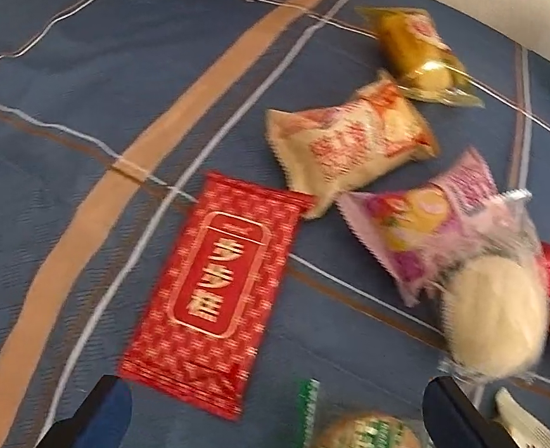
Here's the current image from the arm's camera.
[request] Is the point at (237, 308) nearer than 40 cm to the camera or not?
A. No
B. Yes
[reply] B. Yes
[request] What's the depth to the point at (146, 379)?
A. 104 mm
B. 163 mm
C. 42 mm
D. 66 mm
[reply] B. 163 mm
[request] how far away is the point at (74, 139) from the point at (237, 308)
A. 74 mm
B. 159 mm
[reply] B. 159 mm
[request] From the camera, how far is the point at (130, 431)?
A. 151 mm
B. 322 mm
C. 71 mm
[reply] A. 151 mm
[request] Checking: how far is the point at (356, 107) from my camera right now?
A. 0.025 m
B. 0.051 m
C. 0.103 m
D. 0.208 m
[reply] D. 0.208 m
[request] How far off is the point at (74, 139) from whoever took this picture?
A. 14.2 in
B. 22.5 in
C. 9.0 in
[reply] C. 9.0 in
